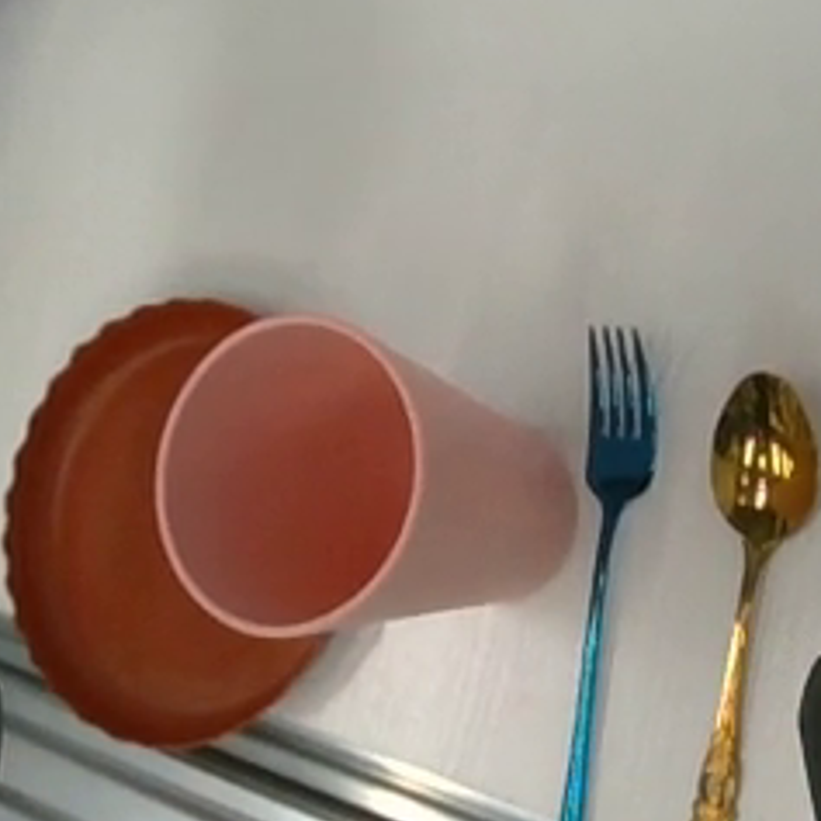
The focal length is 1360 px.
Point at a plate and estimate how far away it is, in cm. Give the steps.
Pixel: (119, 635)
Edge pixels: (104, 326), (193, 746)
Apparent span = sqrt((193 - 104)^2 + (746 - 326)^2) = 429 px
Real span: about 17.2 cm
Distance = focal length * real span / apparent span = 1360 * 17.2 / 429 = 54.5 cm
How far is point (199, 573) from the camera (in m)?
0.37
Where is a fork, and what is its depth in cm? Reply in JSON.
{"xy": [625, 417], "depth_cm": 44.5}
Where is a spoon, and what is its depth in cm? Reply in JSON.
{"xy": [763, 438], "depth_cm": 40.1}
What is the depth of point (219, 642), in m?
0.52
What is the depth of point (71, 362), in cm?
55.3
